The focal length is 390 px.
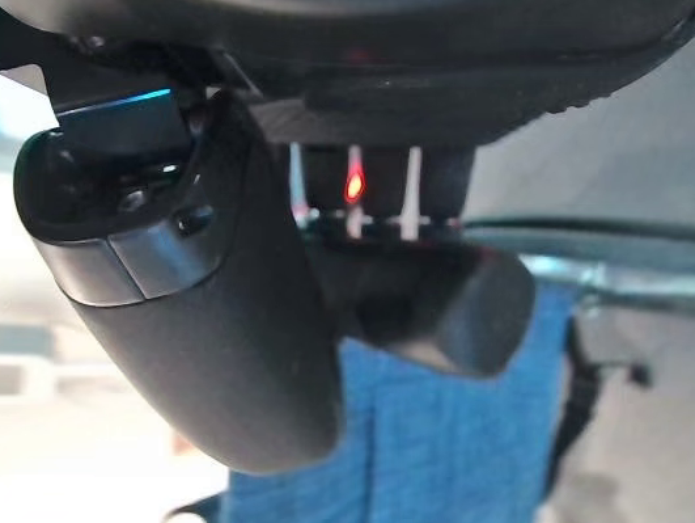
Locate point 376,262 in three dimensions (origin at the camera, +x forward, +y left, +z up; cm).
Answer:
(11.7, -0.9, 0.0)

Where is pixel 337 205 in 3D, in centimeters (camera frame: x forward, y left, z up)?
(14.8, 0.4, 2.1)

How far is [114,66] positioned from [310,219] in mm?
96

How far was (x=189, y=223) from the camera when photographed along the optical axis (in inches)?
2.18

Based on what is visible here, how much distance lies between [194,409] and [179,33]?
0.062 metres

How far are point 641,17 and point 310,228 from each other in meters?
0.114

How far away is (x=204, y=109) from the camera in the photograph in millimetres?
63

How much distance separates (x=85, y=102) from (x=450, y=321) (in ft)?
0.272

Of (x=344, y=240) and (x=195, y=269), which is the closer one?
(x=195, y=269)

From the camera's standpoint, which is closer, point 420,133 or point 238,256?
point 238,256

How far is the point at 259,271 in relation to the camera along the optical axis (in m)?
0.066

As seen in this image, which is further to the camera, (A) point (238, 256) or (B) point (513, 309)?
(B) point (513, 309)

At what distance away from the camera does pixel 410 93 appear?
65 millimetres

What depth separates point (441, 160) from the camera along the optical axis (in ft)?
0.421

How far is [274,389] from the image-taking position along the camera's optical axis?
7.6 centimetres

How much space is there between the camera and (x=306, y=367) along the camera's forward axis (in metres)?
0.079

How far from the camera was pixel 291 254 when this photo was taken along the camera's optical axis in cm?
7.2

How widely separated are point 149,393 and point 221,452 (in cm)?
2.1

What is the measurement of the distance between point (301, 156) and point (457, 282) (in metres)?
0.074

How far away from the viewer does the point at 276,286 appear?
0.228 feet

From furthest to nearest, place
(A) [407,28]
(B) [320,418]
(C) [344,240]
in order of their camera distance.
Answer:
(C) [344,240], (B) [320,418], (A) [407,28]

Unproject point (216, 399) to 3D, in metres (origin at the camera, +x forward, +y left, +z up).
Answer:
(0.072, 0.024, -0.025)

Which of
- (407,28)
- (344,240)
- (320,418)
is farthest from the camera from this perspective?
(344,240)
